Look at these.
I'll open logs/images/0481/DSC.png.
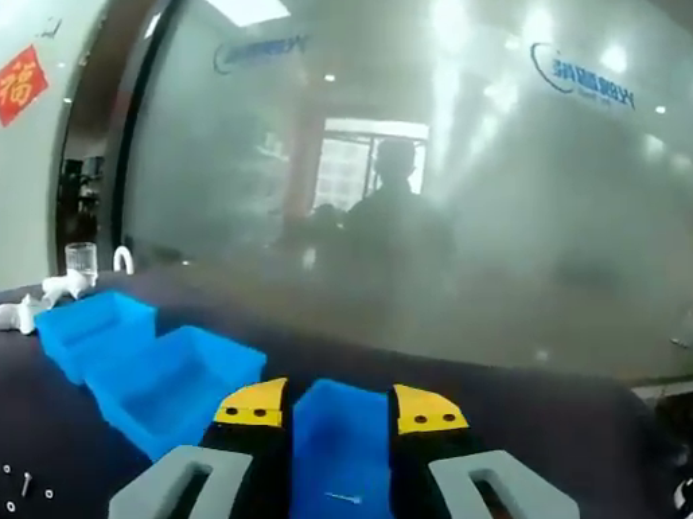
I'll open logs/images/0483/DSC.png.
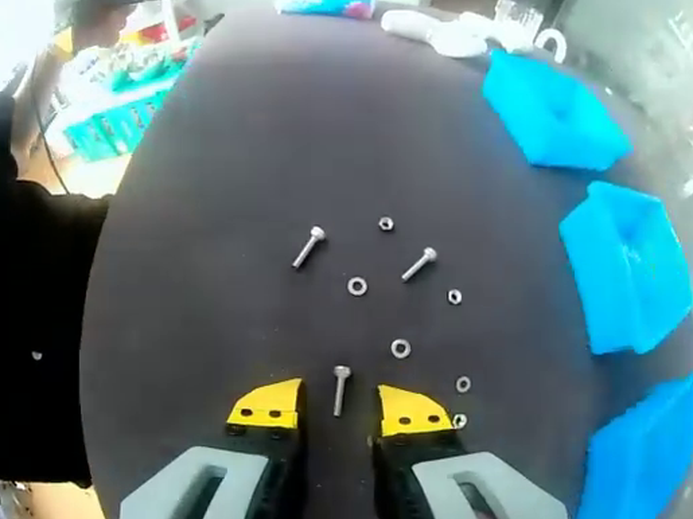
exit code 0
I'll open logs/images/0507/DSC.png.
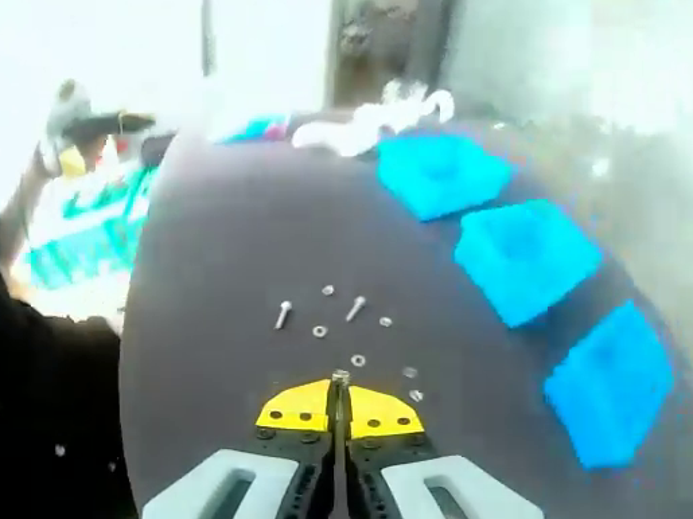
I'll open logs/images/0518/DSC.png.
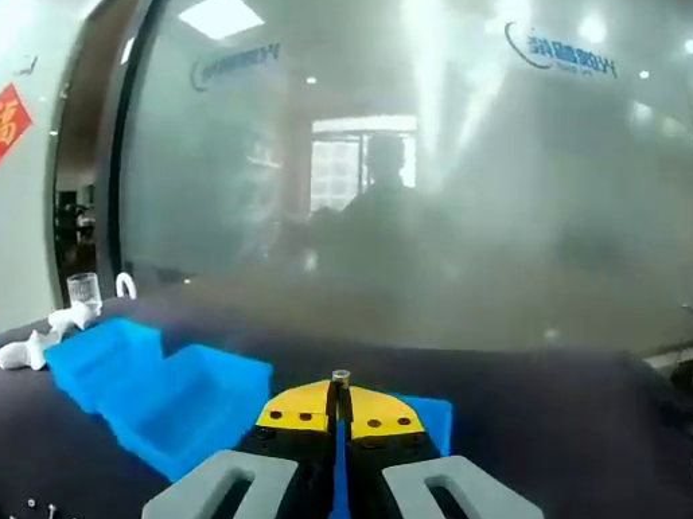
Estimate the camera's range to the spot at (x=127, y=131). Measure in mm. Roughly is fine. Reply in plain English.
558 millimeters, roughly.

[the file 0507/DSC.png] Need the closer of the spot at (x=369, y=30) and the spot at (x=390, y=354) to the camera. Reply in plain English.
Should be the spot at (x=390, y=354).

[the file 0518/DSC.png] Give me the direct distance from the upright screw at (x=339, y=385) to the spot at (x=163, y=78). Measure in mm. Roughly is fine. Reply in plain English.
roughly 794 millimeters

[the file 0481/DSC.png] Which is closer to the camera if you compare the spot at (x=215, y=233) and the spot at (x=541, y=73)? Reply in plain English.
The spot at (x=541, y=73) is the nearer one.

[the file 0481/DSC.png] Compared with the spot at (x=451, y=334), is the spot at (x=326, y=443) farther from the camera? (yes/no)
no

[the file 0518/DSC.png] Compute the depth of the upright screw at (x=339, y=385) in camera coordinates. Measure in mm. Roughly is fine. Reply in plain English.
Around 108 millimeters.

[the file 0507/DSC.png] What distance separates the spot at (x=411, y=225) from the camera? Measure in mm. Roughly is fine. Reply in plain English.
The camera is 327 millimeters from the spot at (x=411, y=225).

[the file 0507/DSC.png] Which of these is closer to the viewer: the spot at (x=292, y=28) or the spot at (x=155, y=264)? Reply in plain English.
The spot at (x=155, y=264) is closer to the camera.

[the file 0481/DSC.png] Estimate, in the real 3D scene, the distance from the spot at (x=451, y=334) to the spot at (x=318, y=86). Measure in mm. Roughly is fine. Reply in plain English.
roughly 473 millimeters

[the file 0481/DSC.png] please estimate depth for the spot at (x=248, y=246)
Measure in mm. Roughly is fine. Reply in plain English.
It's about 510 millimeters away.

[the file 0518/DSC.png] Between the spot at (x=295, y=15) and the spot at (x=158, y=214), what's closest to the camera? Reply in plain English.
The spot at (x=295, y=15) is the nearer one.

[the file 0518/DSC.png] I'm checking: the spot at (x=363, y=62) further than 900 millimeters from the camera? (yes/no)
no

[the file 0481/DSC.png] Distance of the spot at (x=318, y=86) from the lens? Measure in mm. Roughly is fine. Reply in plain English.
The camera is 427 millimeters from the spot at (x=318, y=86).

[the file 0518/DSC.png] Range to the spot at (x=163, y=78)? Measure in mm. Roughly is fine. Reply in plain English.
I'd say 505 millimeters.

